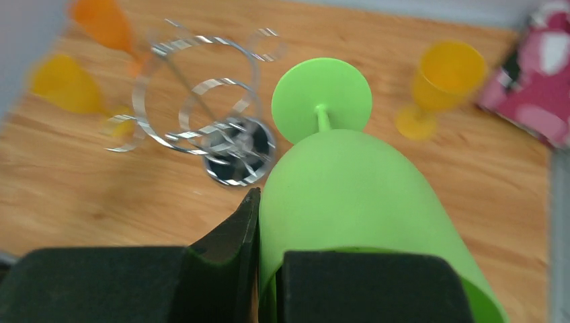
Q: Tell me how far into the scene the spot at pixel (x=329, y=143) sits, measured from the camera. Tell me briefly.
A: Estimated at 11.1 centimeters.
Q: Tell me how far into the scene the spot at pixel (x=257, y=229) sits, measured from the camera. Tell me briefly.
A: Estimated at 9.8 centimeters.
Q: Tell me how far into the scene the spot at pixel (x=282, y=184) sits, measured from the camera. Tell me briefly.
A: Estimated at 10.4 centimeters.
